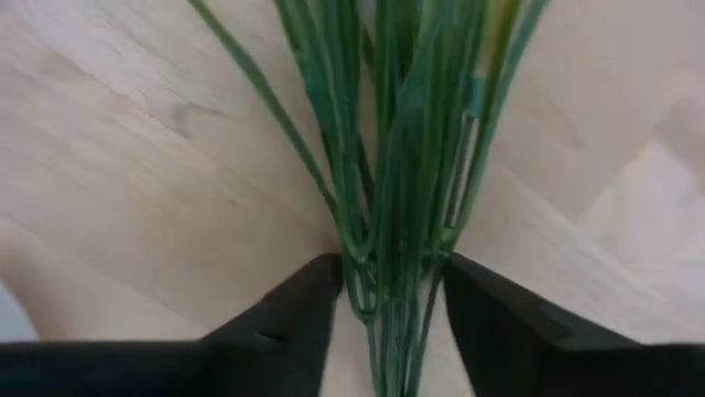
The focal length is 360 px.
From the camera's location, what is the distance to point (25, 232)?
0.084 meters

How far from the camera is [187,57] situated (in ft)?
0.255

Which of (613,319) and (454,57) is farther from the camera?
(613,319)

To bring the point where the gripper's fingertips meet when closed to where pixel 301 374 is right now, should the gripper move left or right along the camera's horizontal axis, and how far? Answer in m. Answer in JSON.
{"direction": "left", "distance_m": 0.021}

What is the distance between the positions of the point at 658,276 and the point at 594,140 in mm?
51

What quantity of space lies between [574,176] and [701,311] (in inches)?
2.69

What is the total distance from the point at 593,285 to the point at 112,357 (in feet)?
0.391

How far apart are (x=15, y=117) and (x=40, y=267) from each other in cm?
3.6

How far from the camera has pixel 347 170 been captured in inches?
3.37

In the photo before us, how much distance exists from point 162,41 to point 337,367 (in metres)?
0.096

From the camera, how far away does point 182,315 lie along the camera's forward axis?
9.3 centimetres

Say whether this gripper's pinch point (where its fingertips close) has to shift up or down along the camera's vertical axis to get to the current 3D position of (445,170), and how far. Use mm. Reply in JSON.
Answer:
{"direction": "up", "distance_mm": 26}

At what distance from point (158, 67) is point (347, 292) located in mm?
72

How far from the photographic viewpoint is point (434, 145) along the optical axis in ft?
0.280

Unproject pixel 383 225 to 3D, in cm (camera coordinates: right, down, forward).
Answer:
(0.8, 0.6, 9.0)

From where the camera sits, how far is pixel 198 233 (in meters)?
0.088

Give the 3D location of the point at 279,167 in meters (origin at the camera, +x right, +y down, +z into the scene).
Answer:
(-0.017, -0.008, 0.082)

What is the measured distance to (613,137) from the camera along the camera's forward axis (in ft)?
0.307

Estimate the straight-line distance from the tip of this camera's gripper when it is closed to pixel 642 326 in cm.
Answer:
8.4

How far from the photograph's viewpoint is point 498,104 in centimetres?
8.6

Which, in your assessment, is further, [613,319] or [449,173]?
[613,319]

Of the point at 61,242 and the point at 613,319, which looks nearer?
the point at 61,242

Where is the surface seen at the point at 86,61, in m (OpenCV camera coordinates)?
(-0.058, -0.030, 0.076)

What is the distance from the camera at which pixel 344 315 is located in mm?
100

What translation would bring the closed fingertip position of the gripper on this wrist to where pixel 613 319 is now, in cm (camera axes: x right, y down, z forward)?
(7.0, 1.8, 0.0)
